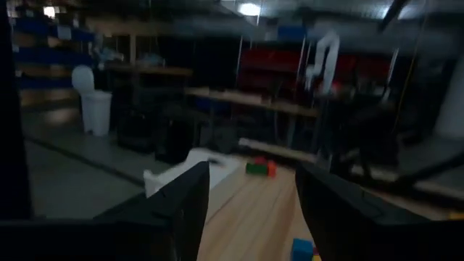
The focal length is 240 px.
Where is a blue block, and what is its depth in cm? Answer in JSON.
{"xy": [301, 246], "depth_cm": 38.0}
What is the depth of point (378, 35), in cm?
348.2
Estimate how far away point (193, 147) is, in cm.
274.7
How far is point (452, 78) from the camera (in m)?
3.379
